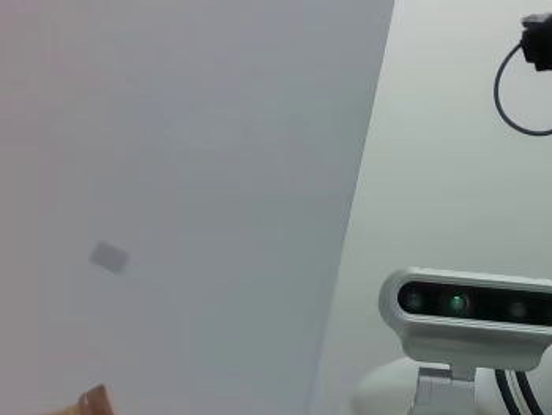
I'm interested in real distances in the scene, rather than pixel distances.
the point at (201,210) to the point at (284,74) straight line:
14.2 centimetres
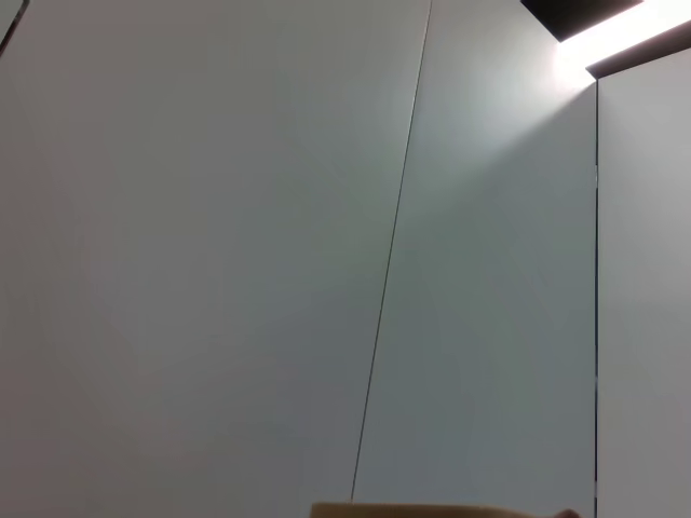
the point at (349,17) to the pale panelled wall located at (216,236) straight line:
33.3 centimetres
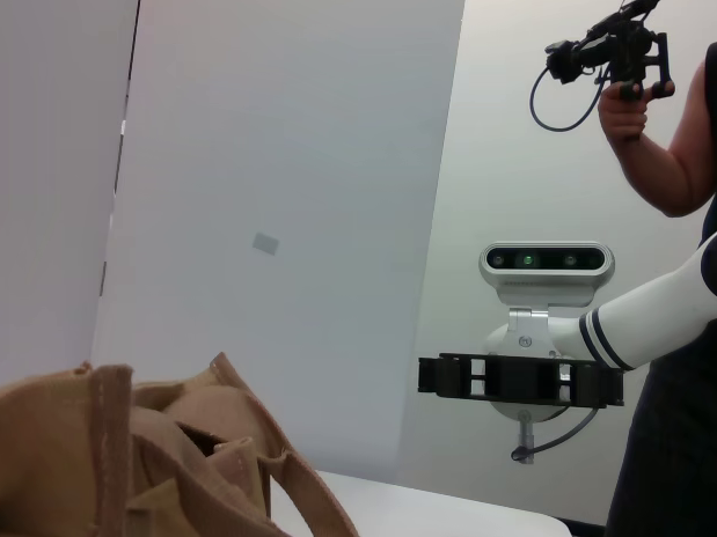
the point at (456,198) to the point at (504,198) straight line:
12.0 centimetres
